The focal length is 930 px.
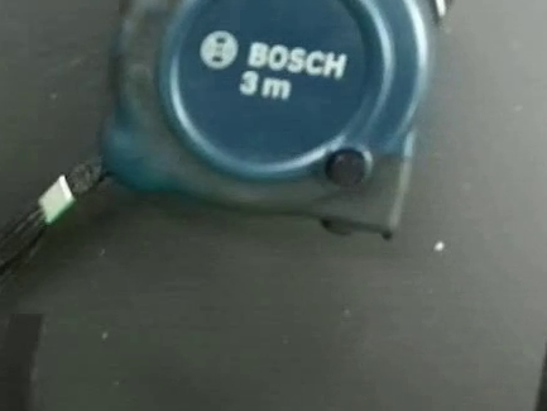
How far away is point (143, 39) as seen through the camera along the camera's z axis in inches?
6.86

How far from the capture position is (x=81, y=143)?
0.210 meters

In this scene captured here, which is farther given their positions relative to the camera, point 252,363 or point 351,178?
point 252,363

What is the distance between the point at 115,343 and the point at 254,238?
0.144 feet

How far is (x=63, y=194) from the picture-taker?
21.2 centimetres

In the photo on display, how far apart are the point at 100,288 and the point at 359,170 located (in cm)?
7.6

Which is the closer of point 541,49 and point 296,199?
point 296,199

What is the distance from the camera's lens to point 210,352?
231mm

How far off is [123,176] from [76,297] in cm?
4.6

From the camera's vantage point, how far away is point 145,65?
17.5 cm

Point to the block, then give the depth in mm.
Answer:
[278,58], 173 mm

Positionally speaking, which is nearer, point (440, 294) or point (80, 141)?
point (80, 141)

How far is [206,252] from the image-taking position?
222 millimetres

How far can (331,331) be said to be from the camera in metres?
0.232

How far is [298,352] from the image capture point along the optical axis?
0.233m

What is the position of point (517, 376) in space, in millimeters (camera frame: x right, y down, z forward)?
(59, 43, 241)

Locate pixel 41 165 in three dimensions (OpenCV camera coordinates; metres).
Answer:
(-0.054, -0.010, 0.210)

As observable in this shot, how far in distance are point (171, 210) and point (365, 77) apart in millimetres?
63
